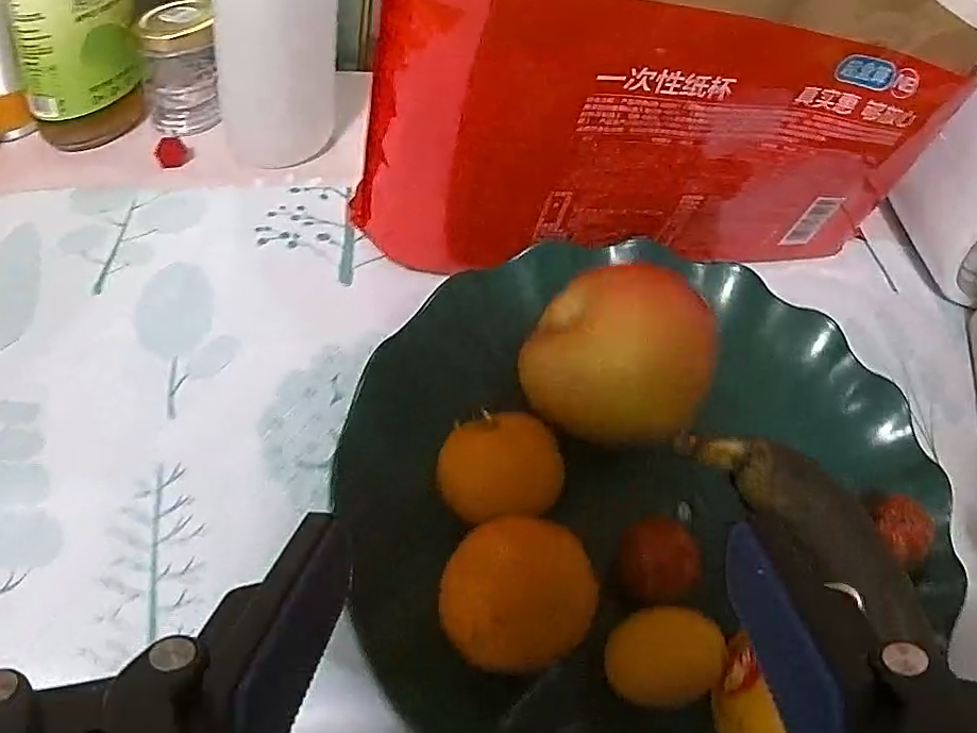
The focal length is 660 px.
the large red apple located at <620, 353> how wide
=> 6.1 cm
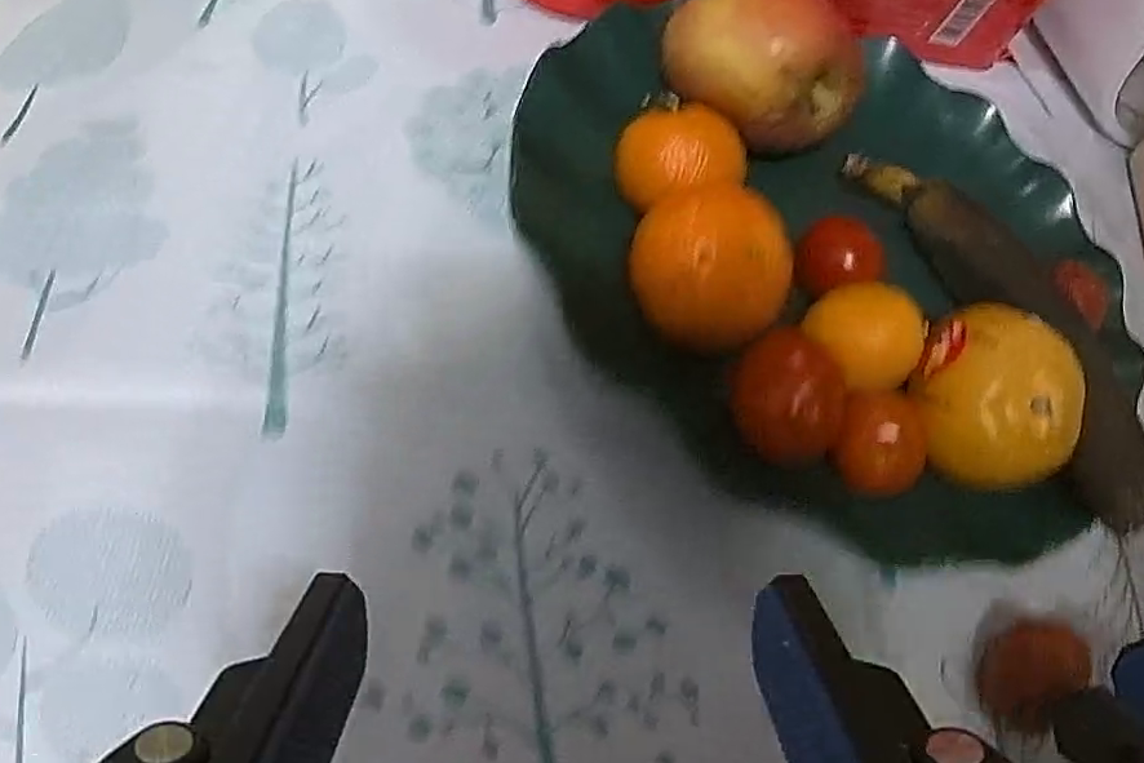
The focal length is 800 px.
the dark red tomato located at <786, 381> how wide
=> 3.2 cm
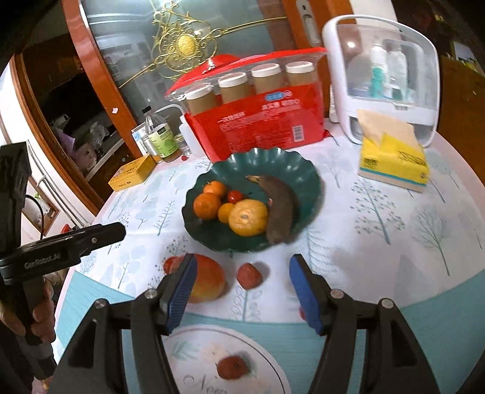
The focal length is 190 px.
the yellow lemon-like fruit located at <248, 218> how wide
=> 5.2 cm
